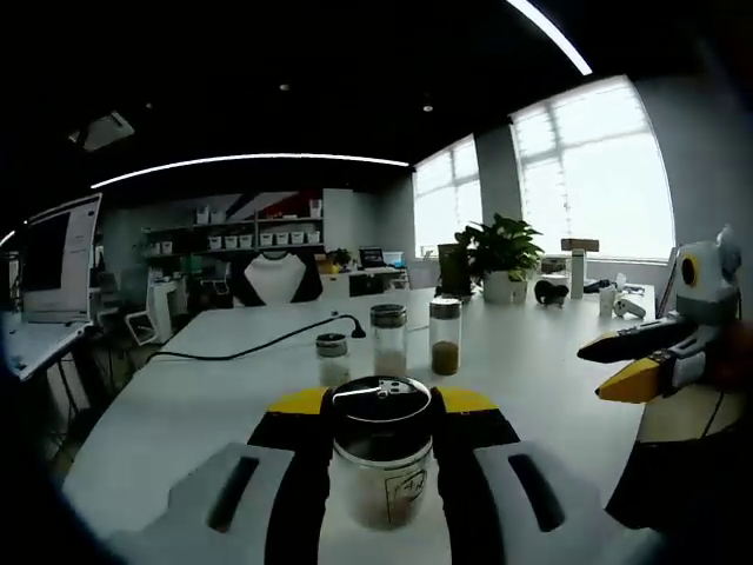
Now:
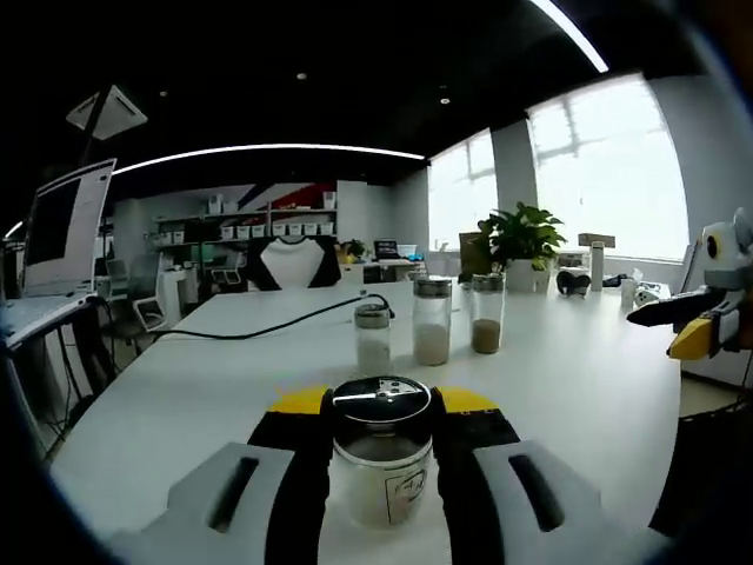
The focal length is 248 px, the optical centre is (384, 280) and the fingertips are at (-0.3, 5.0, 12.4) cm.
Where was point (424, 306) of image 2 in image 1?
[382, 334]
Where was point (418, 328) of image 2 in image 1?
[377, 354]
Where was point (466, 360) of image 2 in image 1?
[429, 380]
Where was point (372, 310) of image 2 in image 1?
[330, 340]
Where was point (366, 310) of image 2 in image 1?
[325, 340]
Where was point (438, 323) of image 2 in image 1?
[396, 349]
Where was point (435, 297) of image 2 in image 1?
[392, 327]
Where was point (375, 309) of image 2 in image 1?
[332, 339]
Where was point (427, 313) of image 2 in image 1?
[386, 340]
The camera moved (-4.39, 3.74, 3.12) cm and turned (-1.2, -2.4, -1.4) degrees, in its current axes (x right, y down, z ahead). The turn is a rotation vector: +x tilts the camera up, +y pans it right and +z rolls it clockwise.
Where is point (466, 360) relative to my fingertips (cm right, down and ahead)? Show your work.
In image 1: (429, 380)
Lens distortion: too large to triangulate
Depth ≈ 33.8 cm
Right of the camera ≈ 12.1 cm
Down from the camera ≈ 11.9 cm
From the fingertips = (right, down, depth) − fingertips = (12.1, 11.9, 33.8) − (-0.3, 5.0, 12.4) = (12.4, 6.9, 21.4) cm
Is that point where the fingertips would close? no
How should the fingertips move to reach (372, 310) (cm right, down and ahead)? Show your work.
In image 1: (330, 340)
Lens distortion: small
Without the rotation = (330, 340) rotated by (1.2, 2.4, 1.4) degrees = (340, 333)
Disparity in x = 340 − 372 = -32 px
Pixels from centre = 340 − 384 = -44 px
Depth = (focal length × move right − pixels from centre × move ahead) / disparity = (248 × (-4.39) − (-44) × 3.12) / (-32) = (-1088.72 − (-137.28)) / (-32) = -951.44 / (-32) = 29.7 cm
Right of the camera = (x − centre x) × depth / focal length = (372 − 384) × 29.7 / 248 = -1.4 cm
Down from the camera = (y − centre y) × depth / focal length = (310 − 280) × 29.7 / 248 = 3.6 cm
From the fingertips = (right, down, depth) − fingertips = (-1.4, 3.6, 29.7) − (-0.3, 5.0, 12.4) = (-1.1, -1.4, 17.3) cm
Is that point where the fingertips would close? no
